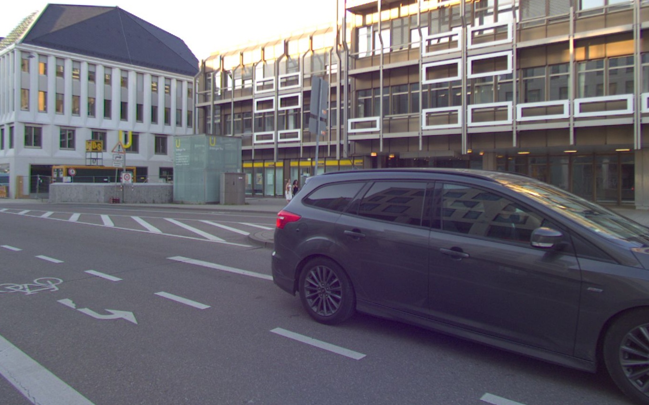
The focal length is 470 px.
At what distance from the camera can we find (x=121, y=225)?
13.6 meters

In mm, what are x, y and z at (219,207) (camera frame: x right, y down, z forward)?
(-5625, 249, 25058)

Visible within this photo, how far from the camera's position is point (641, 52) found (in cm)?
2106

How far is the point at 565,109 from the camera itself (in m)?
23.0

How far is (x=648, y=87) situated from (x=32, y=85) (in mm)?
45567

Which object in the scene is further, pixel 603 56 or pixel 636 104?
pixel 603 56

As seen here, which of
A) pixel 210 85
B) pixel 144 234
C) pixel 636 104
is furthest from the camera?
pixel 210 85

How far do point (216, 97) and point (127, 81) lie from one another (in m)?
10.7

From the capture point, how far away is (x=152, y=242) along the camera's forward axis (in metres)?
10.0

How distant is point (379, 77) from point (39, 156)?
31.6 metres

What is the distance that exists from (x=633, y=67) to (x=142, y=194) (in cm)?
2669

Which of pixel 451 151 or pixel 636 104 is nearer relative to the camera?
pixel 636 104

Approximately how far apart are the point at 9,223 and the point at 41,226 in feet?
5.49

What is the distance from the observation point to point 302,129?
1671 inches

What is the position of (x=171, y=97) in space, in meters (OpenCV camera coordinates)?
(-17.05, -11.38, 51.23)

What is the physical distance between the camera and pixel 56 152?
42.3 metres

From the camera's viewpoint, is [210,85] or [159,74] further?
[159,74]

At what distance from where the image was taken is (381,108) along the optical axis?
106 feet

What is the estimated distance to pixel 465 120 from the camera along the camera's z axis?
975 inches

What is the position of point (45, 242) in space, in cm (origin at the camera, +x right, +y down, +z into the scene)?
(-604, 85, 1003)

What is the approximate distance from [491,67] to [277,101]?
16.5m

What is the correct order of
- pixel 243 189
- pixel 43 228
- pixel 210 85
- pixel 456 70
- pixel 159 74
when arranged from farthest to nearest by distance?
1. pixel 159 74
2. pixel 210 85
3. pixel 243 189
4. pixel 456 70
5. pixel 43 228

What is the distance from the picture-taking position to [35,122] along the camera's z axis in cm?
4070
